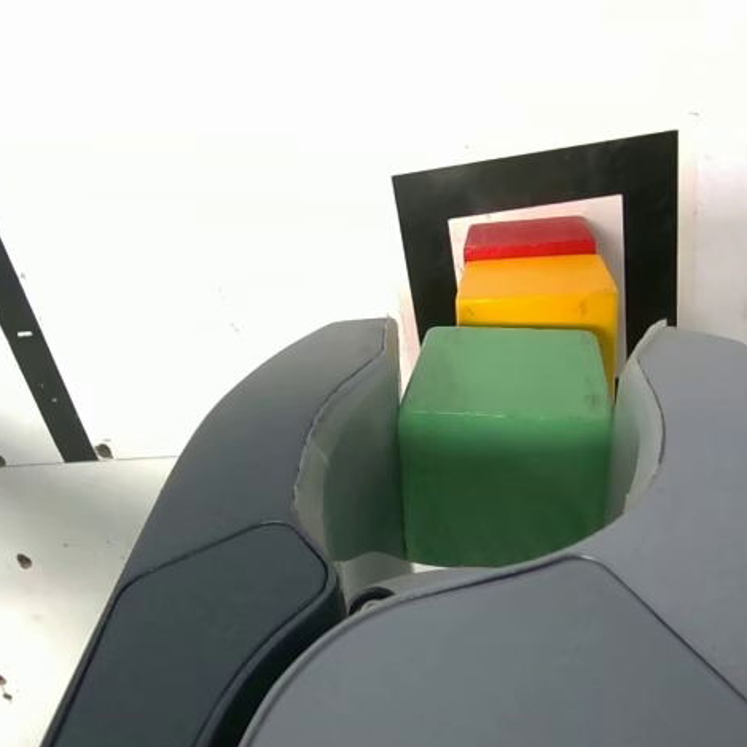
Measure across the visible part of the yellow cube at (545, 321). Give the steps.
Real size ≈ 3.9 cm
Edge pixels: (457, 321), (617, 321)
Size in the image = 617 − 457 = 160 px
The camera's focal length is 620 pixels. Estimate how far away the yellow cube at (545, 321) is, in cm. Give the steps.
Depth = focal length × real size / size in the image = 620 × 3.9 / 160 = 15.1 cm
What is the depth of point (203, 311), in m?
0.261
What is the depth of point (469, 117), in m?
0.212
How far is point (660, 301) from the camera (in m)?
0.228
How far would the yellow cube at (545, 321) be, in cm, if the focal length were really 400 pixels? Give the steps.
Depth = focal length × real size / size in the image = 400 × 3.9 / 160 = 9.8 cm
